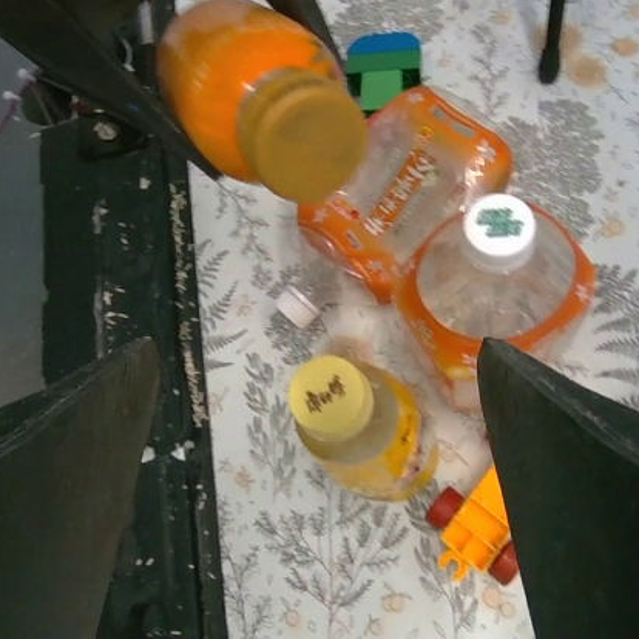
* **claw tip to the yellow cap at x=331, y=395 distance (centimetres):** 8
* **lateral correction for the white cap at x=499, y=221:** right
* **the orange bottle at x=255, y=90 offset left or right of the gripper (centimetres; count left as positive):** +2
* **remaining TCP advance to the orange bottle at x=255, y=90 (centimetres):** 9
